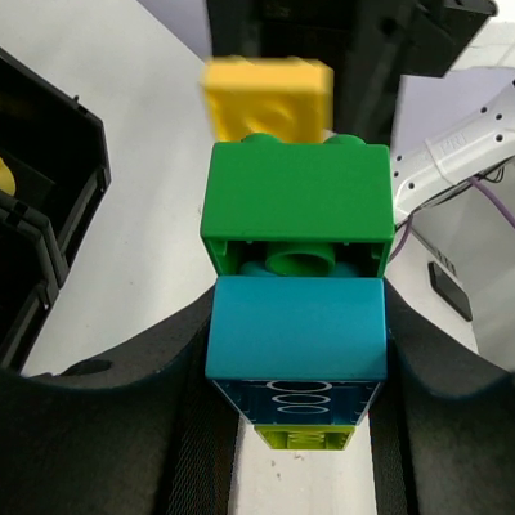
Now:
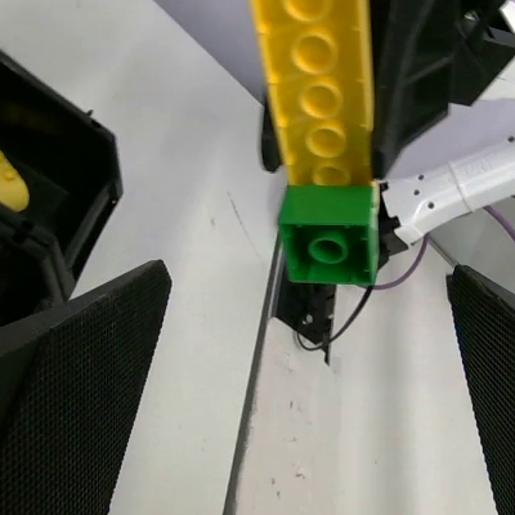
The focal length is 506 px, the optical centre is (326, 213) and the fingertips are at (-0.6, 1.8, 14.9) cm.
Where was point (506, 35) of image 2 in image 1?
[474, 1]
